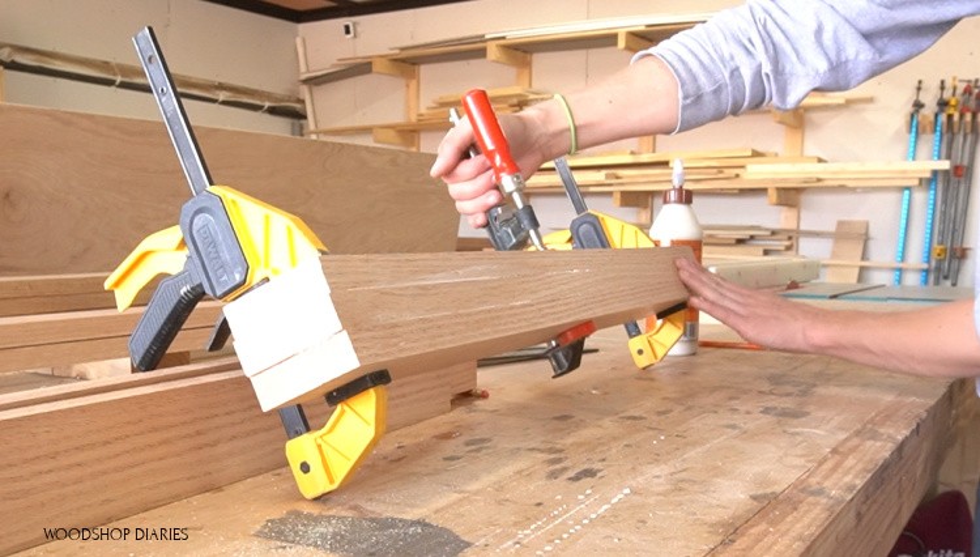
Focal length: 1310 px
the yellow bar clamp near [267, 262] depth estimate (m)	1.3
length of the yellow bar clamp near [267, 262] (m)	0.3
